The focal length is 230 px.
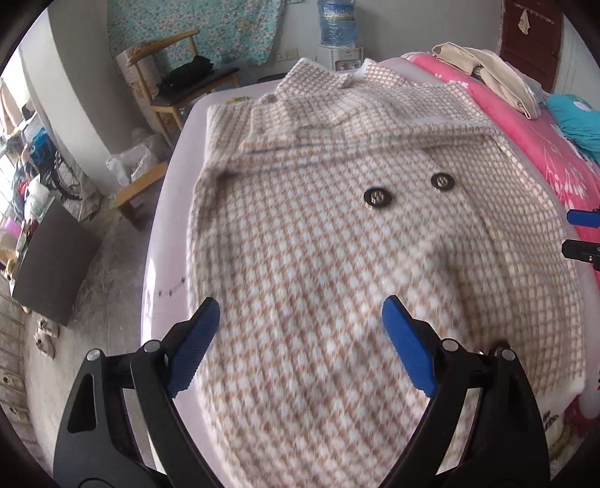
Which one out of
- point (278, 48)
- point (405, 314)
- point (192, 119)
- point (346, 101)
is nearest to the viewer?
point (405, 314)

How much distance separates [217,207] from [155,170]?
86.5cm

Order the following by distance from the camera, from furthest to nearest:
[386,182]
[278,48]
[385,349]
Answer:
[278,48], [386,182], [385,349]

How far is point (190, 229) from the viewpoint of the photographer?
0.658 feet

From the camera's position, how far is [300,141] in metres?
0.241

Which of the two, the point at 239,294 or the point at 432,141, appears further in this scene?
the point at 432,141

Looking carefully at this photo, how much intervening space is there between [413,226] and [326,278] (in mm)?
85

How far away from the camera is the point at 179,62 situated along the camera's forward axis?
104.7 centimetres

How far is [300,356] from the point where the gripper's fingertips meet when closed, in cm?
4.0

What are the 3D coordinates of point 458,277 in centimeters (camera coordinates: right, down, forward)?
(11.5, 2.8, 13.9)

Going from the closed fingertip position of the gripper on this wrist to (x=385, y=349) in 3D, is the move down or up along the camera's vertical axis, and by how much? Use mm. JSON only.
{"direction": "down", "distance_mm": 35}

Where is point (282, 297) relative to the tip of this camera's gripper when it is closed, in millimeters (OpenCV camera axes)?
(-14, 6, 30)

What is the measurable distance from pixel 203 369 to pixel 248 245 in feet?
0.354

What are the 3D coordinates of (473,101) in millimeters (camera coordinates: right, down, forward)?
(330, -266, 291)

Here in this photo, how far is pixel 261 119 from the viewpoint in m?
0.280

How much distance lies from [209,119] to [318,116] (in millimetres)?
171

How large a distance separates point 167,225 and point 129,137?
1415 mm

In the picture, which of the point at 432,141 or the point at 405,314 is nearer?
the point at 405,314

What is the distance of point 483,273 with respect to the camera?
0.467ft

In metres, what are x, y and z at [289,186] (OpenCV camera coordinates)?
(-0.013, -0.053, 0.225)

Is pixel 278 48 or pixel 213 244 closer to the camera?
pixel 213 244

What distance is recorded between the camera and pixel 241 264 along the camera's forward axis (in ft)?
0.589

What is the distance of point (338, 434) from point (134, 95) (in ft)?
5.843

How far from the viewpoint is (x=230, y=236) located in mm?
197

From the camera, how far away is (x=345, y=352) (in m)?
0.133

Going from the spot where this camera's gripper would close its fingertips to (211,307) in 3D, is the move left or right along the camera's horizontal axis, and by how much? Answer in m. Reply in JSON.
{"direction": "left", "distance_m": 0.043}

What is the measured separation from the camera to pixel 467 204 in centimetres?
18.0
